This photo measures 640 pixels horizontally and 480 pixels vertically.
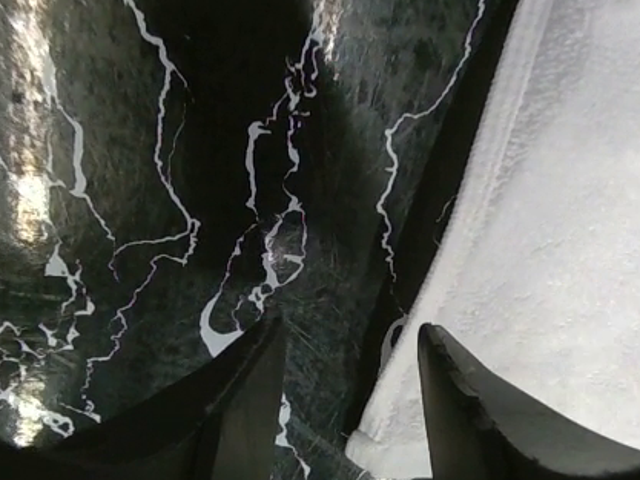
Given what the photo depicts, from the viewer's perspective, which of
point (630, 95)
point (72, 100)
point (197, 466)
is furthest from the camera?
point (630, 95)

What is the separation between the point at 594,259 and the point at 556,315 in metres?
0.022

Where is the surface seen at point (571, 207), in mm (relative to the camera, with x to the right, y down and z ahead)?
(70, -9, 163)

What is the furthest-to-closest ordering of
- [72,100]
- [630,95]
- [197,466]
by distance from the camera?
[630,95]
[72,100]
[197,466]

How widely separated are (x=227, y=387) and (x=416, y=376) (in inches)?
3.81

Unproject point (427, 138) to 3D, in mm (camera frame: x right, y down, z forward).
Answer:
(27, -26, 152)

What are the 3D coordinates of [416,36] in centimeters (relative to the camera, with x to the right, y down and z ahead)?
(2.2, -4.7, 13.9)

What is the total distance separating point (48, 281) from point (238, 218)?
4.9 cm

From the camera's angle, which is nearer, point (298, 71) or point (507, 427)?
point (507, 427)

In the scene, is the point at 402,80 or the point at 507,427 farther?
the point at 402,80

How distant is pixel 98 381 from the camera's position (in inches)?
6.64

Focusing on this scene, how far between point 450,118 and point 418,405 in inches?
3.59

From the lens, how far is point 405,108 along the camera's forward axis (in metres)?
0.147

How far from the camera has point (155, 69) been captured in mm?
132

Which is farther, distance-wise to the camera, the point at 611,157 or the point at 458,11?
the point at 611,157

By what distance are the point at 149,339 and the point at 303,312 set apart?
0.043 meters

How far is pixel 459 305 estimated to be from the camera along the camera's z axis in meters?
0.173

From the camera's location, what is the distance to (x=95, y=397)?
171mm

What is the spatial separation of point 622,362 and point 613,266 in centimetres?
4.7

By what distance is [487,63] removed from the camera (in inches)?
5.72

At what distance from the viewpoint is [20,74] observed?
0.420ft

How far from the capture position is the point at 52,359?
16.3cm

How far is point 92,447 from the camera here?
71mm
